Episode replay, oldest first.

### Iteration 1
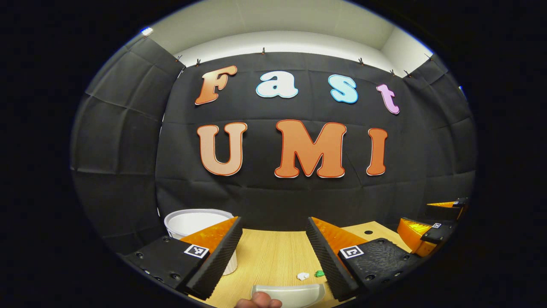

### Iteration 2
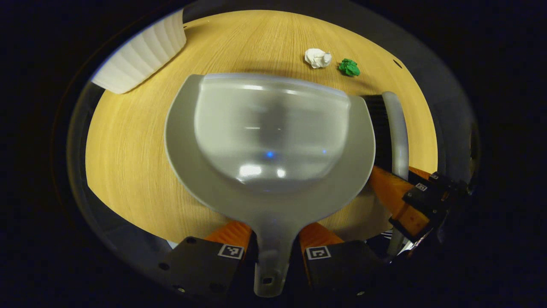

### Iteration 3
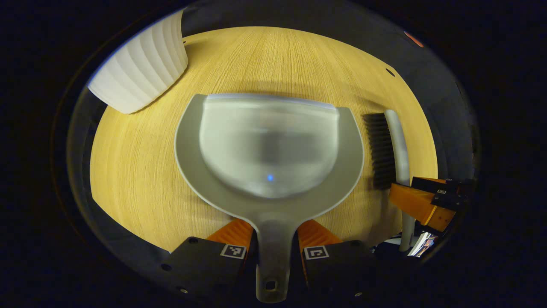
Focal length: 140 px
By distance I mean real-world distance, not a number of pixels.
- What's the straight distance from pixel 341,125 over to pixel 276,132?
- about 3.2 inches
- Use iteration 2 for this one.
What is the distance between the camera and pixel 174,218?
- about 5.0 inches
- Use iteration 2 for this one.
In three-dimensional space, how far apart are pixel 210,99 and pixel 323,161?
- about 5.9 inches
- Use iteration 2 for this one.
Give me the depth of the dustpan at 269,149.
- about 5.5 inches
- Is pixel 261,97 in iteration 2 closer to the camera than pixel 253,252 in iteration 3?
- no
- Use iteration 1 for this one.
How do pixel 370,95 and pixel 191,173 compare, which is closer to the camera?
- pixel 191,173
